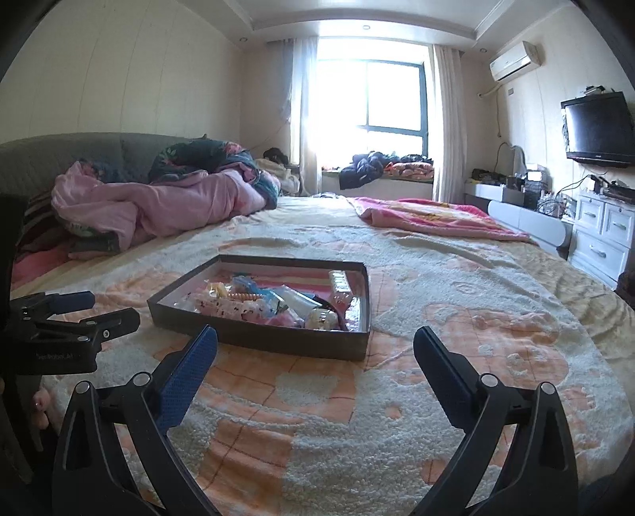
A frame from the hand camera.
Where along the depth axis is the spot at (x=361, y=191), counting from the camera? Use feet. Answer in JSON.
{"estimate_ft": 9.1}
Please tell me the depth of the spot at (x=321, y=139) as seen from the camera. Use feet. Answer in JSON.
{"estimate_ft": 8.9}
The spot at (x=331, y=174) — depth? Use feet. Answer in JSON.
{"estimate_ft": 9.3}
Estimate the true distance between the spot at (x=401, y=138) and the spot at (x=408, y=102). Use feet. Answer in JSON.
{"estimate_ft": 2.0}
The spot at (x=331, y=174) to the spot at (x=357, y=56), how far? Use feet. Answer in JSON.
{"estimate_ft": 6.5}
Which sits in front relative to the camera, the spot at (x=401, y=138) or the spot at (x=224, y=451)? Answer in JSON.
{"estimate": "spot at (x=224, y=451)"}
